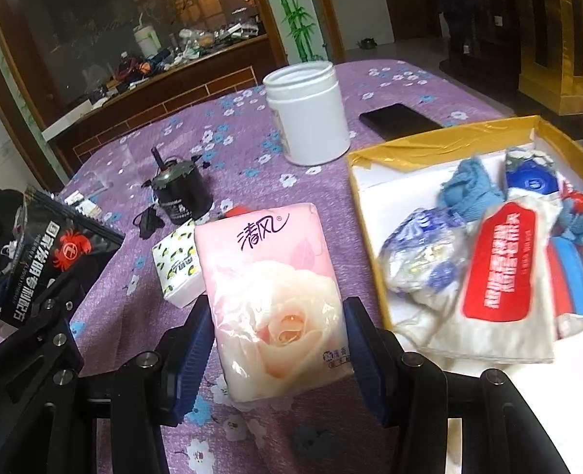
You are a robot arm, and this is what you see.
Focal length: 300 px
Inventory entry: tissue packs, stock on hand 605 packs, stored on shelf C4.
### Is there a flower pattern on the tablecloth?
Yes, there is.

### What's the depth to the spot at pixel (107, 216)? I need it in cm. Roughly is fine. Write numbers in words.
thirty-eight centimetres

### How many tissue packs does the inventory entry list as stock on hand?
The entry lists 605 packs in stock.

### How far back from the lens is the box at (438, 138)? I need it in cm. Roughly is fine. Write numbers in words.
twenty-five centimetres

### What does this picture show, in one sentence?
A black gripper is at a pink rose-printed package over a purple flowered tablecloth, with a bin of packaged items beside it.

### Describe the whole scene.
Black gripper fingers are around a pink package with a rose on it, above a table covered in a purple floral cloth. A white canister and several small items sit on the table, and an open container with a yellow rim holds various packaged items on the right. A cluttered wooden shelf is in the background at the upper left.

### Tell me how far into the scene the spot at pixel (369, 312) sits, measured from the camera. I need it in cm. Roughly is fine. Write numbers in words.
nineteen centimetres

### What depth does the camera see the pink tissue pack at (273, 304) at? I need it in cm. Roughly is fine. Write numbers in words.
eleven centimetres

